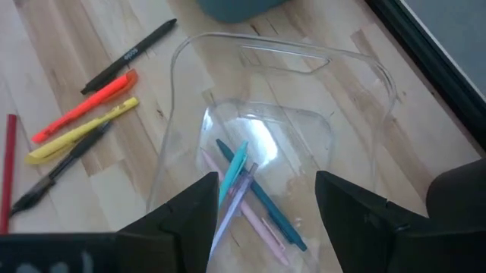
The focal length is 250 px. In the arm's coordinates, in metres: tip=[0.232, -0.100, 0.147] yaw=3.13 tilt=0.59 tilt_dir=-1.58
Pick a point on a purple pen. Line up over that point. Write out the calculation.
Purple pen: pixel (247, 175)
Going straight down, the gripper lands at: (253, 189)
Error right in the image ≈ -0.007 m
Error up in the image ≈ 0.014 m
Image right, in the arm's axes = (cos(yaw), sin(yaw)) = (cos(3.13), sin(3.13)) = (-1.000, 0.012)
Image up, in the arm's axes = (-sin(yaw), cos(yaw)) = (-0.012, -1.000)
Move = error right · image right + error up · image up = -0.007 · (-1.000, 0.012) + 0.014 · (-0.012, -1.000) = (0.007, -0.014) m
Target = tip + move = (0.232, -0.100) + (0.007, -0.014) = (0.239, -0.114) m
Length of the move = √(0.007² + (-0.014)²) = 0.016 m
Lined up already (within 0.02 m)? 0.016 < 0.02, so yes
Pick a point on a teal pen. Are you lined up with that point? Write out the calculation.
Teal pen: pixel (237, 164)
Going straight down, the gripper lands at: (253, 189)
Error right in the image ≈ -0.017 m
Error up in the image ≈ 0.025 m
Image right, in the arm's axes = (cos(yaw), sin(yaw)) = (cos(3.13), sin(3.13)) = (-1.000, 0.012)
Image up, in the arm's axes = (-sin(yaw), cos(yaw)) = (-0.012, -1.000)
Move = error right · image right + error up · image up = -0.017 · (-1.000, 0.012) + 0.025 · (-0.012, -1.000) = (0.017, -0.025) m
Target = tip + move = (0.232, -0.100) + (0.017, -0.025) = (0.249, -0.125) m
Length of the move = √(0.017² + (-0.025)²) = 0.030 m
Lined up (within 0.02 m)? 0.030 ≥ 0.02, so no
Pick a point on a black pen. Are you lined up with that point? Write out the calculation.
Black pen: pixel (107, 76)
Going straight down, the gripper lands at: (253, 189)
Error right in the image ≈ -0.176 m
Error up in the image ≈ 0.132 m
Image right, in the arm's axes = (cos(yaw), sin(yaw)) = (cos(3.13), sin(3.13)) = (-1.000, 0.012)
Image up, in the arm's axes = (-sin(yaw), cos(yaw)) = (-0.012, -1.000)
Move = error right · image right + error up · image up = -0.176 · (-1.000, 0.012) + 0.132 · (-0.012, -1.000) = (0.174, -0.134) m
Target = tip + move = (0.232, -0.100) + (0.174, -0.134) = (0.406, -0.234) m
Length of the move = √(0.174² + (-0.134)²) = 0.220 m
Lined up (within 0.02 m)? 0.220 ≥ 0.02, so no
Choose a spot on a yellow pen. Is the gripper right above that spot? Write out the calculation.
Yellow pen: pixel (58, 146)
Going straight down, the gripper lands at: (253, 189)
Error right in the image ≈ -0.216 m
Error up in the image ≈ 0.045 m
Image right, in the arm's axes = (cos(yaw), sin(yaw)) = (cos(3.13), sin(3.13)) = (-1.000, 0.012)
Image up, in the arm's axes = (-sin(yaw), cos(yaw)) = (-0.012, -1.000)
Move = error right · image right + error up · image up = -0.216 · (-1.000, 0.012) + 0.045 · (-0.012, -1.000) = (0.215, -0.048) m
Target = tip + move = (0.232, -0.100) + (0.215, -0.048) = (0.447, -0.148) m
Length of the move = √(0.215² + (-0.048)²) = 0.220 m
Lined up (within 0.02 m)? 0.220 ≥ 0.02, so no
